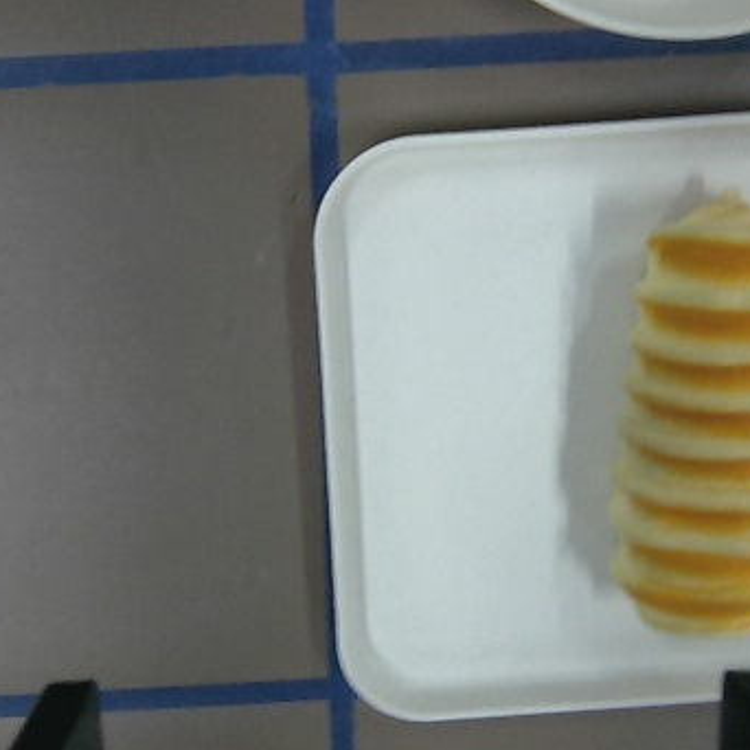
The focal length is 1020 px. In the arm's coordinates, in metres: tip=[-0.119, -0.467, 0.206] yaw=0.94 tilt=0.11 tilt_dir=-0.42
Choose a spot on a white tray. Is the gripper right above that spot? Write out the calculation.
White tray: pixel (479, 255)
Where the gripper would land: (349, 368)
Gap right in the picture ~ 0.046 m
Gap up in the picture ~ 0.040 m
Picture right, in the arm's axes = (cos(yaw), sin(yaw)) = (cos(0.94), sin(0.94)) = (0.590, 0.808)
Picture up, in the arm's axes = (-sin(yaw), cos(yaw)) = (-0.808, 0.590)
Move = gap right * picture right + gap up * picture up = 0.046 * (0.590, 0.808) + 0.040 * (-0.808, 0.590) = (-0.005, 0.061) m
Goal = tip + move = (-0.119, -0.467) + (-0.005, 0.061) = (-0.124, -0.406) m
Distance to move = sqrt((-0.005)**2 + 0.061**2) = 0.061 m
Lined up (within 0.02 m)? 0.061 >= 0.02, so no
